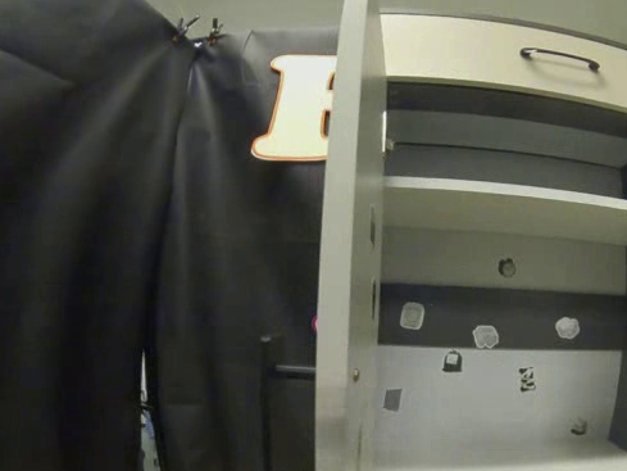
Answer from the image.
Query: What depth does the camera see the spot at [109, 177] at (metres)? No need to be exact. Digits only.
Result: 0.66
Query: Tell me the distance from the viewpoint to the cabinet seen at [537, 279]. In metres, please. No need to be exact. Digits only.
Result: 0.64
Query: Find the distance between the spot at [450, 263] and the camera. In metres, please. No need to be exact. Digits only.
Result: 0.67
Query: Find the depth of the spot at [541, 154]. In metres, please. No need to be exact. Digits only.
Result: 0.68
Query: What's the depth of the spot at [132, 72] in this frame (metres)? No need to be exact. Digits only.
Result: 0.69
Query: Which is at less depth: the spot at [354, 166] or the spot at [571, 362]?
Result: spot at [354, 166]
